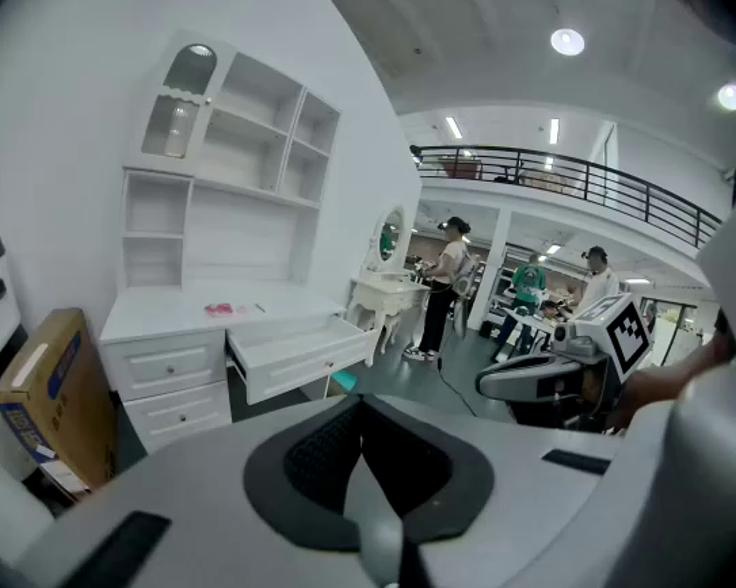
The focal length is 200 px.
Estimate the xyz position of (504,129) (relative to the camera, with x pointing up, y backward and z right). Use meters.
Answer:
(3.690, -3.413, 3.113)

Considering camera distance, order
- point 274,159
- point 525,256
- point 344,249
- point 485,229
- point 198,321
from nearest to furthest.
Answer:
1. point 198,321
2. point 274,159
3. point 344,249
4. point 525,256
5. point 485,229

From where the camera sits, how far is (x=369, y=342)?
934 mm

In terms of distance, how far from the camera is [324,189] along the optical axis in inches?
45.20

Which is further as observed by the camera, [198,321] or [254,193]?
[254,193]

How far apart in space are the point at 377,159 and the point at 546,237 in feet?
15.817

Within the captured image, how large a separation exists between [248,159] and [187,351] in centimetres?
105.7

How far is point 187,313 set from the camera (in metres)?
0.586

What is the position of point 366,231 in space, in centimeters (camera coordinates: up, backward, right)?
(61.7, -195.4, -1.1)

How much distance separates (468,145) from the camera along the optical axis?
387.2cm

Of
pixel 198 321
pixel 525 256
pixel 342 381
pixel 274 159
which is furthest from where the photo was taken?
pixel 525 256

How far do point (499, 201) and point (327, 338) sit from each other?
4.353m

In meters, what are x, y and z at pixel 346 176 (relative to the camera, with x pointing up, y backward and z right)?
(0.958, -1.533, -0.170)

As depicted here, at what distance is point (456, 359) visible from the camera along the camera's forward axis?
2.571m

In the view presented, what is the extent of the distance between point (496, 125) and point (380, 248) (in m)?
4.579

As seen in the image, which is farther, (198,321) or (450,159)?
(450,159)

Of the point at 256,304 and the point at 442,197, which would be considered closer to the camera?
the point at 256,304

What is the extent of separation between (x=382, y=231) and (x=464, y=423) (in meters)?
2.241

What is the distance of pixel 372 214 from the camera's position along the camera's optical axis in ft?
6.349

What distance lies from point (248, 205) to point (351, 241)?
3.161 ft

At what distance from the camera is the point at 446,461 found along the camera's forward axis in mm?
49

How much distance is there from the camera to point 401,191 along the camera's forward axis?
221.5 centimetres

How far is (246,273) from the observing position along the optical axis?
1.157 meters
